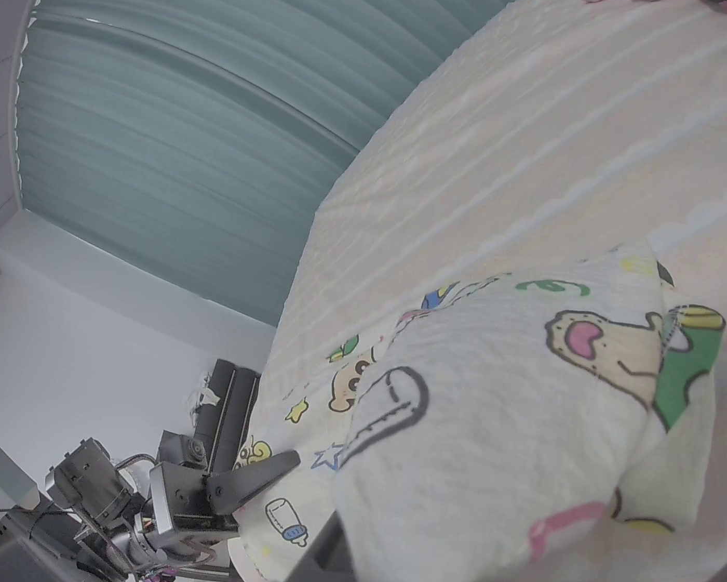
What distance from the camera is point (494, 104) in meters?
0.332

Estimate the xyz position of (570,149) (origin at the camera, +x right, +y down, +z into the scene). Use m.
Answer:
(0.175, -0.130, 0.182)

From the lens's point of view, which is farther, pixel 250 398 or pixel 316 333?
pixel 250 398

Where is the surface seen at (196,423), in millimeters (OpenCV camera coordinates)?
(-1243, 917, 1644)

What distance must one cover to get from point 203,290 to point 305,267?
158.6 centimetres

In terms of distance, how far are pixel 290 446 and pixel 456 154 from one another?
404 millimetres

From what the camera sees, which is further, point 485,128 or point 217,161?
point 217,161

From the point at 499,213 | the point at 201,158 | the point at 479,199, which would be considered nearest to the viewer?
the point at 499,213

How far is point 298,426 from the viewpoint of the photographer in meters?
0.174

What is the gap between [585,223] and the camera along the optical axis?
0.481ft

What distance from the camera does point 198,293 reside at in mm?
2064

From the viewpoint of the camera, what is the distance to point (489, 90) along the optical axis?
368 mm

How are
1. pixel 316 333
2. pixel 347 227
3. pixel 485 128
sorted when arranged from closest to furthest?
pixel 485 128 → pixel 316 333 → pixel 347 227

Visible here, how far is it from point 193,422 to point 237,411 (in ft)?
1.200

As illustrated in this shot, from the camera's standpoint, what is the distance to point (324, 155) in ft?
4.384

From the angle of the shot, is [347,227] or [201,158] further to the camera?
[201,158]

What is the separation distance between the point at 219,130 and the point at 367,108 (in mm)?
760

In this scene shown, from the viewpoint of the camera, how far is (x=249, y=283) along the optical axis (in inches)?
78.51

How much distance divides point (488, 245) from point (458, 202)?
0.094 metres

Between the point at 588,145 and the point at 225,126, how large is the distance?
1.553 metres

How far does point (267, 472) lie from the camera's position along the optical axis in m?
0.153

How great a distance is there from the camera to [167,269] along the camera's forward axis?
74.11 inches

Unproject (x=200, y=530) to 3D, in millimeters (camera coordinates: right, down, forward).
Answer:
(-113, 151, 120)
